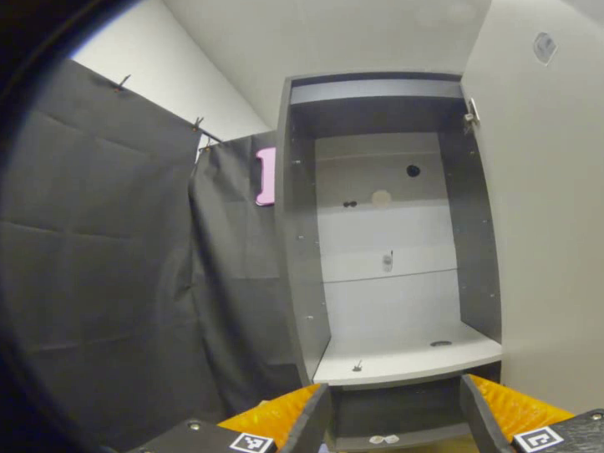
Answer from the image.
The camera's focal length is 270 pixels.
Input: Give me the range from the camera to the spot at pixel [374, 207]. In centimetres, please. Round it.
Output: 69 cm.
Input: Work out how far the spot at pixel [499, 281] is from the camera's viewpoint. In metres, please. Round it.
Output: 0.36 m.
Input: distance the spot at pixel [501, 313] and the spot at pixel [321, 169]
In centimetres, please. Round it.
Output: 60 cm.
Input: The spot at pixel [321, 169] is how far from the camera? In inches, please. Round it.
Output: 29 in.
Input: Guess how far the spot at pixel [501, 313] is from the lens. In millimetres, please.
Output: 333 mm.
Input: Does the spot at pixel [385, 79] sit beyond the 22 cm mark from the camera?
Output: Yes.
